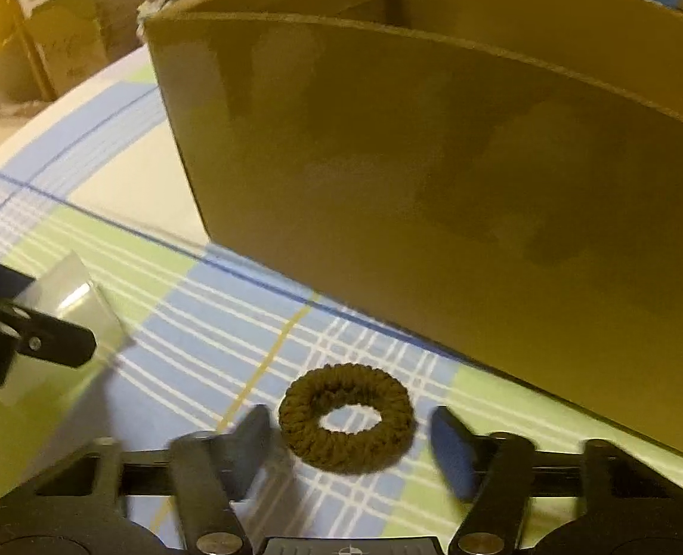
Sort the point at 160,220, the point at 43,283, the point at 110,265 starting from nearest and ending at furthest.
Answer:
the point at 43,283, the point at 110,265, the point at 160,220

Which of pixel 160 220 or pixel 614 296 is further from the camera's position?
pixel 160 220

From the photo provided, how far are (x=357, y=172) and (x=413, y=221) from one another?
0.02 m

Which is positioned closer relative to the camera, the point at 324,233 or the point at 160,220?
the point at 324,233

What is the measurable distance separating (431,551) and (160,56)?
0.18 metres

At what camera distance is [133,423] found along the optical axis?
6.58 inches

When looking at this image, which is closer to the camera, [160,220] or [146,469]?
[146,469]

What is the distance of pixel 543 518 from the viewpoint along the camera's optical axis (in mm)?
125

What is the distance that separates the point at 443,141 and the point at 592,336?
0.264 feet

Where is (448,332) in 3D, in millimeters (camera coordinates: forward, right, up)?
(174, 43, -22)

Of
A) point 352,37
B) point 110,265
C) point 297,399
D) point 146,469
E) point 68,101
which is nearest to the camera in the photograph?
point 146,469

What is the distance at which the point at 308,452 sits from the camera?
151 millimetres

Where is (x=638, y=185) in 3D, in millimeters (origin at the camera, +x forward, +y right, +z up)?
(89, 71, 24)

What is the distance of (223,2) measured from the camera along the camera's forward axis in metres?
0.17

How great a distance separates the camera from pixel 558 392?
161 mm

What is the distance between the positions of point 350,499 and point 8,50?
1.63 m

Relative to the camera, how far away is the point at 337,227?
167 mm

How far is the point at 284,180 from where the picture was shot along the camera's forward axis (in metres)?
0.17

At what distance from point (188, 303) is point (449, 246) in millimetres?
132

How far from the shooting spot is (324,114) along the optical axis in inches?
5.17

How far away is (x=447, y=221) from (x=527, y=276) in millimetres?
30

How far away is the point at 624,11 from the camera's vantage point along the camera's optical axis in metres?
0.20

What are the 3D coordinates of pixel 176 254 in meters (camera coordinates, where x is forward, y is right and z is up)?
(0.234, -0.090, 0.013)
